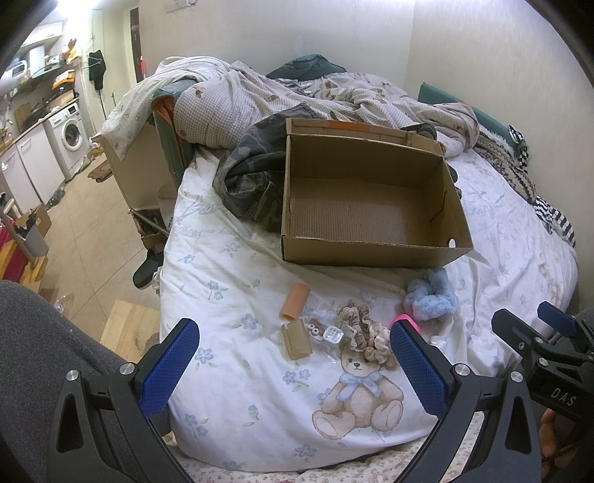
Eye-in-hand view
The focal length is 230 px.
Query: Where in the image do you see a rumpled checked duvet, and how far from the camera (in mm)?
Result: (241, 96), 539 mm
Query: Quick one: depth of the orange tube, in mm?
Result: around 296 mm
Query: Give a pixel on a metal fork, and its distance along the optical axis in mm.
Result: The camera can't see the metal fork from here.
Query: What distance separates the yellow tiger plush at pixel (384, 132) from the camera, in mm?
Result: I'd need a view that shows the yellow tiger plush, and this one doesn't.
